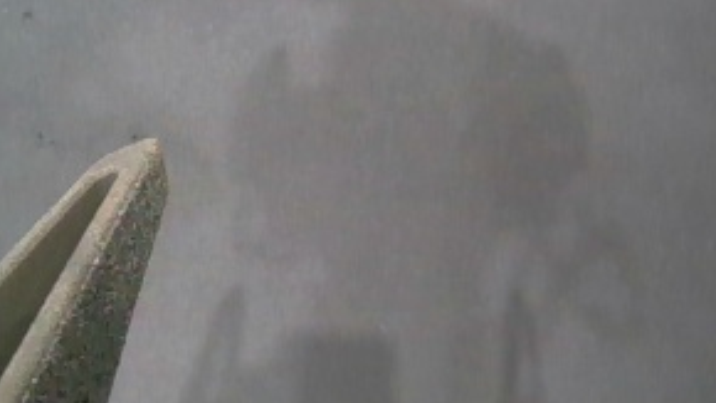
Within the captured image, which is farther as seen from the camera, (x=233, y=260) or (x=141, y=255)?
(x=233, y=260)

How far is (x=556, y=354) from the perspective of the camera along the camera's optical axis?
0.296m

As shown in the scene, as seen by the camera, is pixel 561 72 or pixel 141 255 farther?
pixel 561 72

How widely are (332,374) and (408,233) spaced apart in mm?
58

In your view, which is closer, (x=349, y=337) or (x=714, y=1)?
(x=349, y=337)

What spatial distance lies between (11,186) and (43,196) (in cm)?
1.6

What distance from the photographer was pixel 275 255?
0.961 feet

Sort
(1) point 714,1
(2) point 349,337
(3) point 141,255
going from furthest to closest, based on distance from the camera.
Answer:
(1) point 714,1, (2) point 349,337, (3) point 141,255

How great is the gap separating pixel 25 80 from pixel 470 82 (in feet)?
0.534

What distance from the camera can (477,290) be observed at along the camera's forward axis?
0.973ft

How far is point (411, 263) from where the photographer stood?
296mm

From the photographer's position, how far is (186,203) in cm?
29.3

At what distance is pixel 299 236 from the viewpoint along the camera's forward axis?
0.294 meters

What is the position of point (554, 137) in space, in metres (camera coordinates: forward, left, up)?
(0.306, -0.076, 0.025)

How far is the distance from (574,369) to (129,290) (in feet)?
0.723

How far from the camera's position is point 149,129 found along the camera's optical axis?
29.5cm

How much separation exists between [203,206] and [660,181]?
174 mm

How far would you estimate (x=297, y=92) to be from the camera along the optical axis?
0.301 metres

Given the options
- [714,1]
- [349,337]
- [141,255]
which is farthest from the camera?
[714,1]

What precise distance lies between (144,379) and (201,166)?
78 mm

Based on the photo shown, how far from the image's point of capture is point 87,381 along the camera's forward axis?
0.096m

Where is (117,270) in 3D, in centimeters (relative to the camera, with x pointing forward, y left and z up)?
(10.6, 3.1, -0.9)

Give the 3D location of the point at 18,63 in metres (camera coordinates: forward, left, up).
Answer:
(0.294, 0.122, 0.050)
